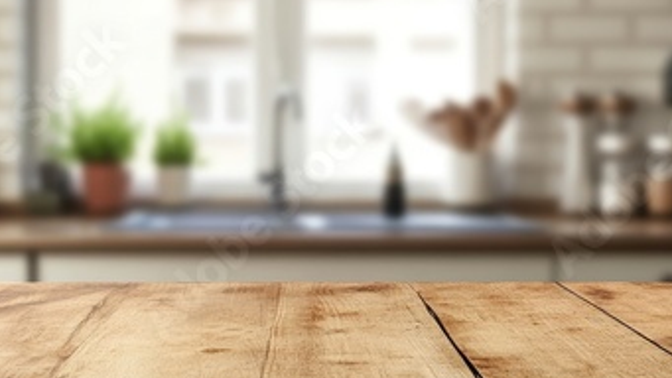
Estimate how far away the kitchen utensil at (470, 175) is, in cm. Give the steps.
Opposite edges: (470, 152), (470, 208)
Physical size: about 15.7 cm
Size in the image = 208 - 152 = 56 px
Focal length: about 1230 px
Depth = focal length * physical size / size in the image = 1230 * 15.7 / 56 = 344.8 cm
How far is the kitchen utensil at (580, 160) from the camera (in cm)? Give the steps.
Opposite edges: (578, 92), (577, 213)
Physical size: about 33.3 cm
Size in the image = sqrt((578 - 577)^2 + (213 - 92)^2) = 121 px
Depth = focal length * physical size / size in the image = 1230 * 33.3 / 121 = 338.5 cm
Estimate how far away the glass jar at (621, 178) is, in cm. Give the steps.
Opposite edges: (617, 130), (619, 216)
Physical size: about 23.3 cm
Size in the image = sqrt((619 - 617)^2 + (216 - 130)^2) = 86 px
Depth = focal length * physical size / size in the image = 1230 * 23.3 / 86 = 333.2 cm
